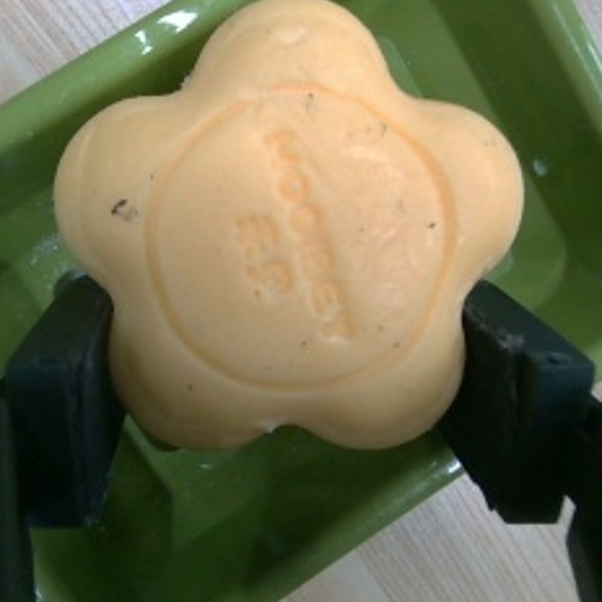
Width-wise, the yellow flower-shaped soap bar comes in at 0.05 metres.
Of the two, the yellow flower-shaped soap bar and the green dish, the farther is the green dish.
